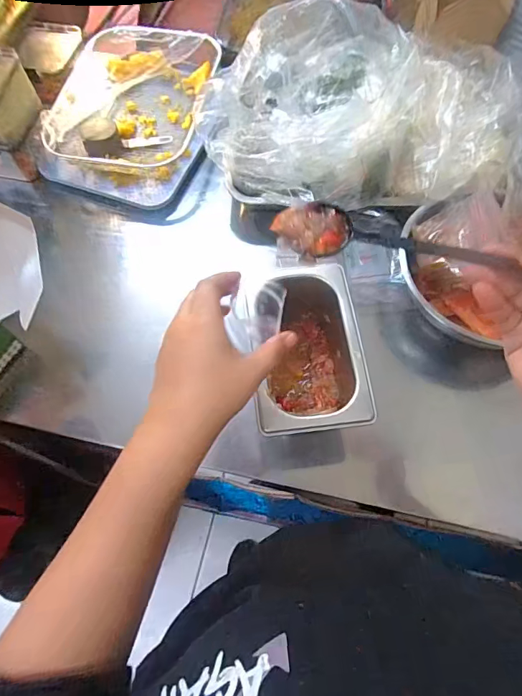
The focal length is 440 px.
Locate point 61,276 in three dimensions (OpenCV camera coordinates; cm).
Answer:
(-30.7, -11.0, 67.0)

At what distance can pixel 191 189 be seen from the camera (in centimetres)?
65.2

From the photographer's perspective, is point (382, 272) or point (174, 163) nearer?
point (382, 272)

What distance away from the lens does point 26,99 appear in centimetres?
58.3

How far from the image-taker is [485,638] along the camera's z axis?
0.267 meters

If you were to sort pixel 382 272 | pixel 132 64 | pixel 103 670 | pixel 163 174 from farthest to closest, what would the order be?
pixel 132 64 > pixel 163 174 > pixel 382 272 > pixel 103 670

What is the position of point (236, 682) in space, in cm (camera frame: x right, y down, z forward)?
(-1.2, 16.1, 21.0)

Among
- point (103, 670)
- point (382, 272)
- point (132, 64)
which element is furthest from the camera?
point (132, 64)

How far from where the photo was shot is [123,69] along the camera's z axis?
68.3 centimetres

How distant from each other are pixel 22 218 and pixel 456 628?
53.0 centimetres

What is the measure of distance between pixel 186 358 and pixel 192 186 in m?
0.440

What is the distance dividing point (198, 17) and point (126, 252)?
0.508 meters

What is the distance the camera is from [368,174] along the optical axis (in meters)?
0.529

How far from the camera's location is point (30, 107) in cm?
59.3

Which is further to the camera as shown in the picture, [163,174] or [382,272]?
[163,174]

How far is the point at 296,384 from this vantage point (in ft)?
1.643

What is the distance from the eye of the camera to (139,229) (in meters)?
0.693

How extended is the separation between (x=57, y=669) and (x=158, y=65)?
0.752 meters

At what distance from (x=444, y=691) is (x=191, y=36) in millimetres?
813

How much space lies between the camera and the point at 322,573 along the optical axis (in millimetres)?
339

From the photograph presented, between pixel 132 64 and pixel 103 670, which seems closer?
pixel 103 670

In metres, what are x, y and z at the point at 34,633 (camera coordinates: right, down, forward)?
(-0.137, 0.173, 0.264)

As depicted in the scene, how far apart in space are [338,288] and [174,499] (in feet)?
0.893
